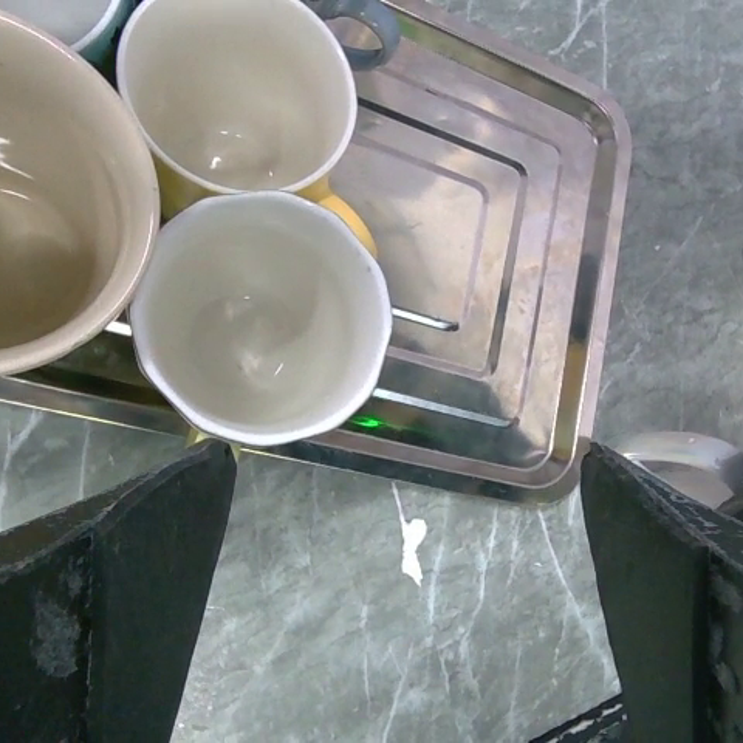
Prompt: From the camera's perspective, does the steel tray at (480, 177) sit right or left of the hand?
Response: Right

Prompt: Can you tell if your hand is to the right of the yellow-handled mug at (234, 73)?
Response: Yes

